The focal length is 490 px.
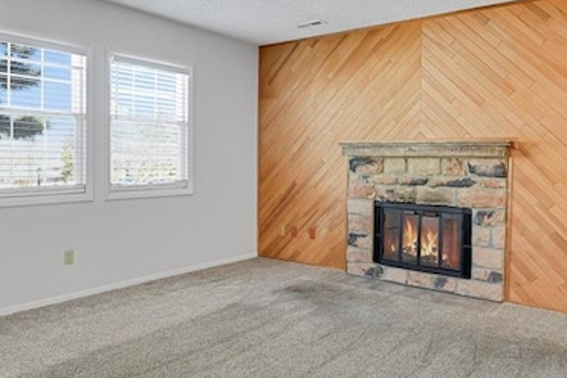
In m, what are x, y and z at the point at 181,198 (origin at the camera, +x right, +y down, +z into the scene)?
(-1.06, 0.09, 4.99)

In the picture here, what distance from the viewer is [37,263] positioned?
12.4 ft

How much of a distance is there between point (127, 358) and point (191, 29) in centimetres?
337

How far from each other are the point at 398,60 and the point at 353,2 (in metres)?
0.94

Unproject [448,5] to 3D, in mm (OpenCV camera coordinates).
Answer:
(1420, -1598, 4301)

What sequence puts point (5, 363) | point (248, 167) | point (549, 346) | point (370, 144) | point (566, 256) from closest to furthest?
point (5, 363) < point (549, 346) < point (566, 256) < point (370, 144) < point (248, 167)

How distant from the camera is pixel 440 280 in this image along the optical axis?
4637mm

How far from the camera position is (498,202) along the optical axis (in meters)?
4.38

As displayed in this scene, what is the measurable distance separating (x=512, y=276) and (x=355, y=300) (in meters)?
1.36

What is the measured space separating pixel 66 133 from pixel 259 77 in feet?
8.60

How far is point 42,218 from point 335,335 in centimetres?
242

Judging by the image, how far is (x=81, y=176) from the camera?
4104 mm

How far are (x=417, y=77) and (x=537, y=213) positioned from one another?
1597 millimetres

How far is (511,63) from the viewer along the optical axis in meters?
4.30

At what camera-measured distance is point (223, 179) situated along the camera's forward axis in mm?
5506

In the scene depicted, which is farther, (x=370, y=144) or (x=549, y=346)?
(x=370, y=144)

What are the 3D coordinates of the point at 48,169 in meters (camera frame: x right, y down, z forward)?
(-1.92, -0.16, 3.88)

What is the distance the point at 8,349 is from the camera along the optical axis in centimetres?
295

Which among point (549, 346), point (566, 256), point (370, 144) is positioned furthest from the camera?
point (370, 144)

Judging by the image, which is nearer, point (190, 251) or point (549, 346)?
point (549, 346)

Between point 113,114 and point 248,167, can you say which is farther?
point 248,167

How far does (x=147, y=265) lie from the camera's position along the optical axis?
4.66m

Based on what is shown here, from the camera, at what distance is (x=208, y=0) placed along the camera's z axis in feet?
13.5
